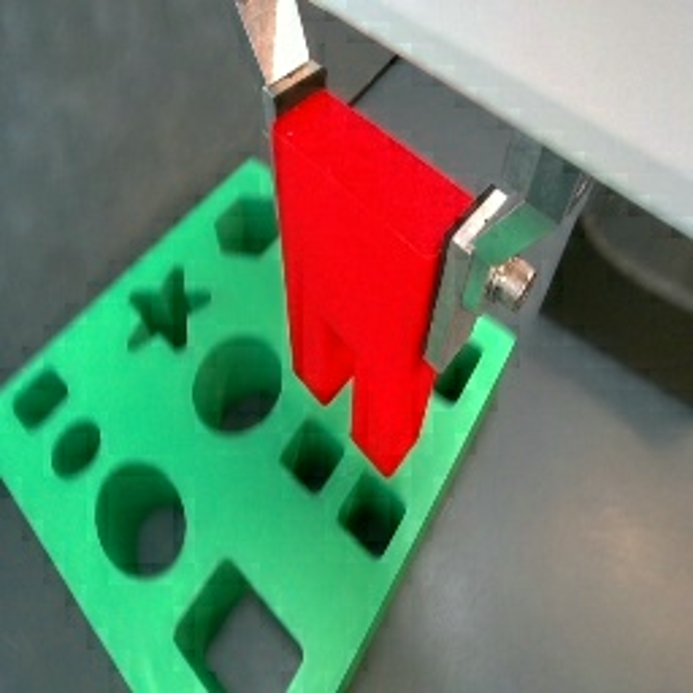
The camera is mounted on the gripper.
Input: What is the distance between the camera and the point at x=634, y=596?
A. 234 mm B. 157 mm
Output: A
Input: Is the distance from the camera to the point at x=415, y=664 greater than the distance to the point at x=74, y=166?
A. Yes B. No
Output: B
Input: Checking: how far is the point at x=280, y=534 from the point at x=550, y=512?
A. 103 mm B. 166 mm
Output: B
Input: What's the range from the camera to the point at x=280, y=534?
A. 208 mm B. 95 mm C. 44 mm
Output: A
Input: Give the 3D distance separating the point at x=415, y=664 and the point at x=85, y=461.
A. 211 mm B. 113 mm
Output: A
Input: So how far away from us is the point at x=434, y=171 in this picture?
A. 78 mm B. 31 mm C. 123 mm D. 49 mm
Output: C
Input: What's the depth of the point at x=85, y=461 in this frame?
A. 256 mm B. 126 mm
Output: A
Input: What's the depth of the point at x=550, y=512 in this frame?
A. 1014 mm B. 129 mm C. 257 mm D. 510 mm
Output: C
